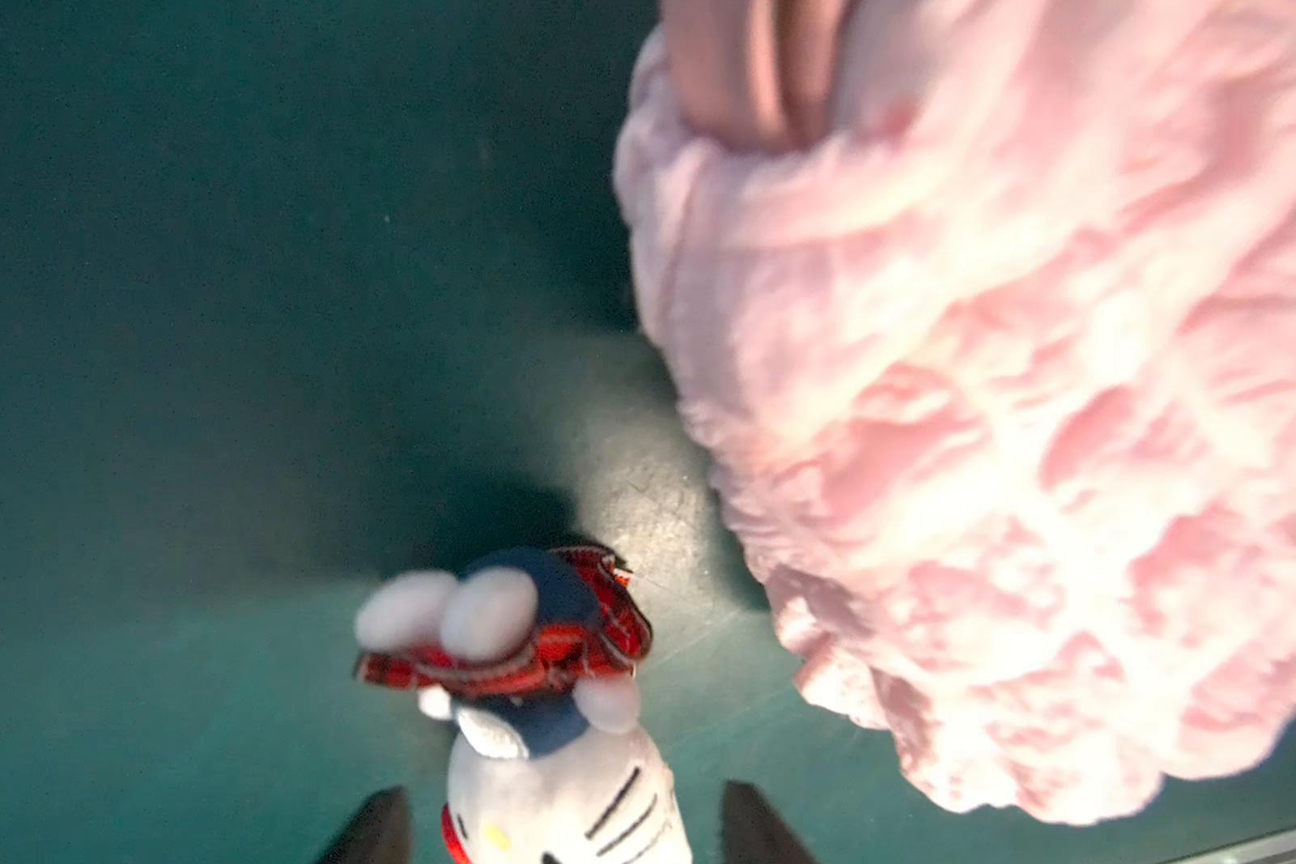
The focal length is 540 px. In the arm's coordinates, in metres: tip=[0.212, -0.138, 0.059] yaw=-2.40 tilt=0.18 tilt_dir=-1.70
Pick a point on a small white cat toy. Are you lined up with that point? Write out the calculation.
Small white cat toy: at (530, 735)
Spot straight below the gripper: (560, 740)
Error right in the image ~ -0.006 m
Error up in the image ~ 0.001 m
Image right, in the arm's axes = (cos(yaw), sin(yaw)) = (cos(-2.40), sin(-2.40)) = (-0.737, -0.675)
Image up, in the arm's axes = (-sin(yaw), cos(yaw)) = (0.675, -0.737)
Move = error right * image right + error up * image up = -0.006 * (-0.737, -0.675) + 0.001 * (0.675, -0.737) = (0.005, 0.003) m
Target = tip + move = (0.212, -0.138) + (0.005, 0.003) = (0.217, -0.135) m
Distance to move = sqrt(0.005**2 + 0.003**2) = 0.006 m
Lined up (within 0.02 m)? 0.006 < 0.02, so yes
